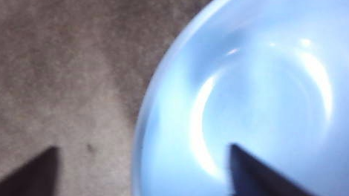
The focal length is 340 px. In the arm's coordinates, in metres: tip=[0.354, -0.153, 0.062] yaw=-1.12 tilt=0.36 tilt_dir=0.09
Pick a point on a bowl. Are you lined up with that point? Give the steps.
Bowl: pixel (273, 102)
Where the gripper would land: (147, 154)
Error right in the picture ≈ 0.062 m
Error up in the picture ≈ 0.016 m
Picture right, in the arm's axes = (cos(yaw), sin(yaw)) = (cos(-1.12), sin(-1.12)) = (0.436, -0.900)
Picture up, in the arm's axes = (-sin(yaw), cos(yaw)) = (0.900, 0.436)
Move = error right · picture right + error up · picture up = 0.062 · (0.436, -0.900) + 0.016 · (0.900, 0.436) = (0.041, -0.049) m
Goal = tip + move = (0.354, -0.153) + (0.041, -0.049) = (0.395, -0.202) m
Distance to move = √(0.041² + (-0.049)²) = 0.064 m
Lined up (within 0.02 m)? 0.064 ≥ 0.02, so no
